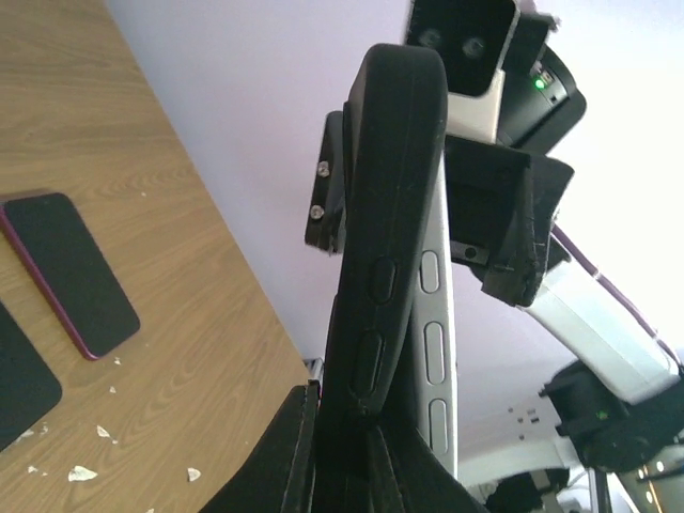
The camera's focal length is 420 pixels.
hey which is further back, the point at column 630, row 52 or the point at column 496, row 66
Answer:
That's the point at column 630, row 52.
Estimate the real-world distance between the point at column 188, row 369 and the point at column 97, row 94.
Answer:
0.345 m
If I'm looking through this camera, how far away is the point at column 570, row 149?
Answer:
Estimated at 0.630 m.
